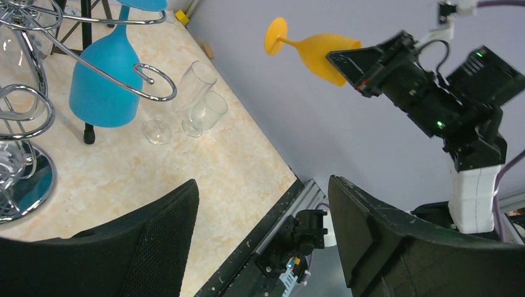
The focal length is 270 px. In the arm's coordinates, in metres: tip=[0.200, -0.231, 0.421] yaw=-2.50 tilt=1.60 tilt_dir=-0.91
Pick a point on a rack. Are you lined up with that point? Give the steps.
Rack: at (28, 169)
Spot straight below the gripper: below the image
Gap right in the image ≈ -0.160 m
Gap up in the image ≈ 0.160 m
Image right, in the arm's axes = (cos(yaw), sin(yaw)) = (cos(-2.50), sin(-2.50)) = (-0.801, -0.598)
Image up, in the arm's axes = (-sin(yaw), cos(yaw)) = (0.598, -0.801)
Move = gap right × image right + gap up × image up = -0.160 × (-0.801, -0.598) + 0.160 × (0.598, -0.801) = (0.224, -0.032) m
New position = tip + move = (0.200, -0.231) + (0.224, -0.032) = (0.424, -0.263) m
Length of the move = √(0.224² + (-0.032)²) = 0.226 m
Lined up (within 0.02 m)? 0.226 ≥ 0.02, so no
